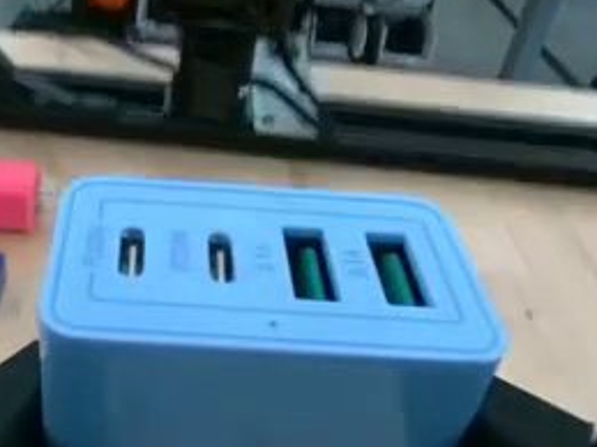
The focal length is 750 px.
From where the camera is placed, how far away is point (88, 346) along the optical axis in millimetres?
66

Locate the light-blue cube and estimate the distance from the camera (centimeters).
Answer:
(266, 397), 7.2 centimeters

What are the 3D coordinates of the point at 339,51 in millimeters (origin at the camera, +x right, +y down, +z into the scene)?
(107, -491, 2220)

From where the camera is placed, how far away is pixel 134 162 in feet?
1.661

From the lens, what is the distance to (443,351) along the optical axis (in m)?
0.073

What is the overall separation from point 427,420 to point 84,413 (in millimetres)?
34

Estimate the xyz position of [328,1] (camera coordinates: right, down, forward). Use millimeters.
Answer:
(71, -603, 2100)

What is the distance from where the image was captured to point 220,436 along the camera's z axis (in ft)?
0.246

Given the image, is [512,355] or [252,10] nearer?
[512,355]

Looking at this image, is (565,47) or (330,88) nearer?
(330,88)

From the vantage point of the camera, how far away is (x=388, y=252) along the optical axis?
8.5cm

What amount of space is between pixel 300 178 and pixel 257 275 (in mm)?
454

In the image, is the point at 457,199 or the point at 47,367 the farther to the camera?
the point at 457,199

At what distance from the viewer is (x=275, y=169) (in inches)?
20.91

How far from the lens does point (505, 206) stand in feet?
1.788

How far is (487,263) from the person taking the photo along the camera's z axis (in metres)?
0.484

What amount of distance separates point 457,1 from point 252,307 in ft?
12.448

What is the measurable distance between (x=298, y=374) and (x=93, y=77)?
529 mm
